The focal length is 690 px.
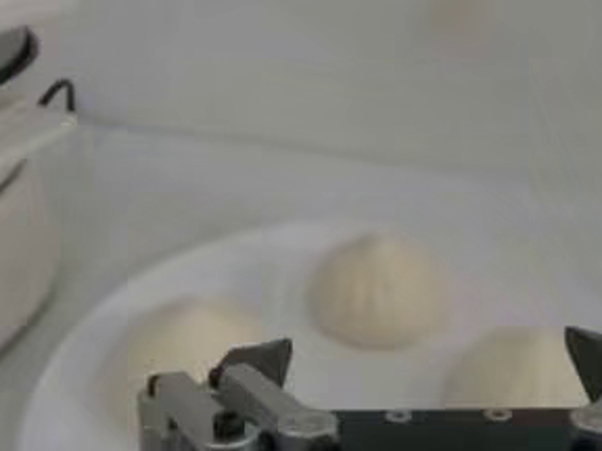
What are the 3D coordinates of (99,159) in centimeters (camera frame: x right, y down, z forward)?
(-17.9, -6.0, 65.0)

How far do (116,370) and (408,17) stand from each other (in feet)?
1.158

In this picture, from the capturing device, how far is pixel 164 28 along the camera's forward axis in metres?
0.614

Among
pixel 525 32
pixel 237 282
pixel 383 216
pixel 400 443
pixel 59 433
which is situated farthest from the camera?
pixel 383 216

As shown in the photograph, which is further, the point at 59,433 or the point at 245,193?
the point at 245,193

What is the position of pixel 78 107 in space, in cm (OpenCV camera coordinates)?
(-20.4, -11.1, 67.0)

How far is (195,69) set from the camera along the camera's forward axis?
0.625 m

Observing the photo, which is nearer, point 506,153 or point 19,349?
point 19,349

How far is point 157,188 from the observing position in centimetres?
60.8

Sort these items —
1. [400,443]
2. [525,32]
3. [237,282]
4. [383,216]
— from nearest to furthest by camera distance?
1. [400,443]
2. [237,282]
3. [525,32]
4. [383,216]

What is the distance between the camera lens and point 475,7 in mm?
541

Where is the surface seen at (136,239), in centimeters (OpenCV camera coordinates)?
(-12.0, 0.9, 53.9)

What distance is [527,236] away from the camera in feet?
1.916

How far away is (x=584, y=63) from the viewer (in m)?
0.540

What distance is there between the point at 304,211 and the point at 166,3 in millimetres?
215

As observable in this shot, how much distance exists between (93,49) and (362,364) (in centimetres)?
39.4

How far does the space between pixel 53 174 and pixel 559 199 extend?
443 millimetres

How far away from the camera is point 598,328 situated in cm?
46.9

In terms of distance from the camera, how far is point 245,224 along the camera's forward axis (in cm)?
56.5

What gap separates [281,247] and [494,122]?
226 mm

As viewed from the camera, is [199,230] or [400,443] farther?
[199,230]

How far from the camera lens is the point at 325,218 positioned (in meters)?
0.582

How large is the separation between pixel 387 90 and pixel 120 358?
31.9 cm
